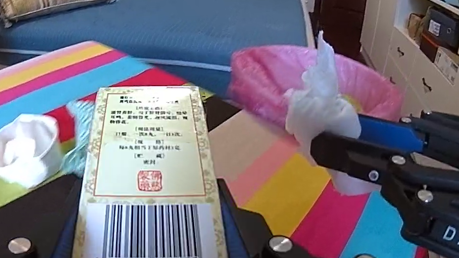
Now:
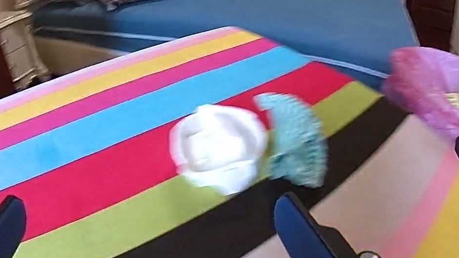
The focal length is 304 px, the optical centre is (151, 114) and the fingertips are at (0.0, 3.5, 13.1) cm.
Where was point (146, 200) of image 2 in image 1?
out of view
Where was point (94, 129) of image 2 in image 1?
out of view
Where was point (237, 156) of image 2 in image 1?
[31, 154]
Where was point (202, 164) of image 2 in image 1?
[9, 163]
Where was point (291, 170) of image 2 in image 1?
[77, 165]
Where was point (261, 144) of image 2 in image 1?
[48, 144]
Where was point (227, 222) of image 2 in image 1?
[25, 209]
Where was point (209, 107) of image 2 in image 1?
[25, 115]
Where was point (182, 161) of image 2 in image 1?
out of view
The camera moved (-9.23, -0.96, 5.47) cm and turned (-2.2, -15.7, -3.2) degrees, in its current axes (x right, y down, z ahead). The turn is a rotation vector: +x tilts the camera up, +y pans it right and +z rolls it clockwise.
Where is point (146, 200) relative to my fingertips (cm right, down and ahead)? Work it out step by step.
In image 1: out of view, so can't triangulate
Depth ≈ 22.1 cm
Right of the camera ≈ -0.4 cm
Down from the camera ≈ 6.4 cm
Offset = (right, down, depth) - fingertips = (-0.4, 6.4, 22.1) - (0.0, 3.5, 13.1) = (-0.4, 2.9, 9.0) cm
If I closed now, would that point be between the fingertips? no
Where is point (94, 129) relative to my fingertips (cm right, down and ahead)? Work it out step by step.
In image 1: out of view, so can't triangulate
Depth ≈ 30.8 cm
Right of the camera = (x - centre x) * depth / focal length = (94 - 151) * 30.8 / 304 = -5.8 cm
Down from the camera = (y - centre y) * depth / focal length = (129 - 114) * 30.8 / 304 = 1.5 cm
Offset = (right, down, depth) - fingertips = (-5.8, 1.5, 30.8) - (0.0, 3.5, 13.1) = (-5.8, -2.0, 17.7) cm
If I closed now, would that point be between the fingertips? no
